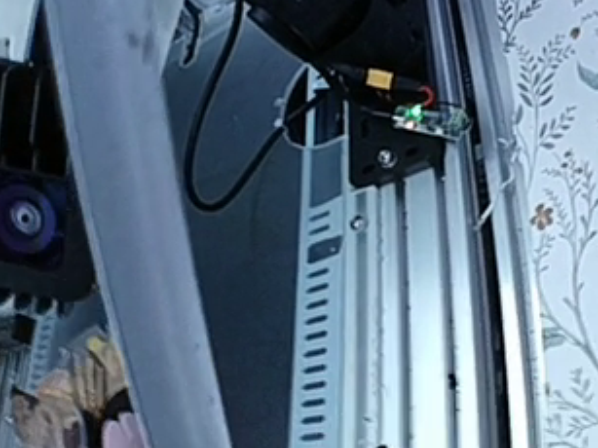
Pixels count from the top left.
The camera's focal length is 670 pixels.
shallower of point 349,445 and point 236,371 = point 349,445
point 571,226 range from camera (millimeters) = 338
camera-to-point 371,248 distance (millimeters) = 424
